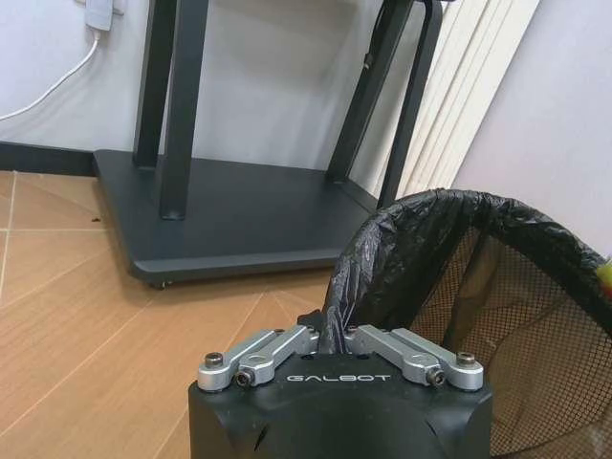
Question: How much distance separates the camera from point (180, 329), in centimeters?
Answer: It's 54.5 centimeters away.

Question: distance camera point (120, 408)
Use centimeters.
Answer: 42.0 centimeters, roughly.

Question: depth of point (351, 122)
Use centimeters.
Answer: About 100.5 centimeters.

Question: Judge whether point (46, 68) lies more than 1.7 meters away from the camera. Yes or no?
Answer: no

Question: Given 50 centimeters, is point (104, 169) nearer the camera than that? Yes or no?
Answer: no

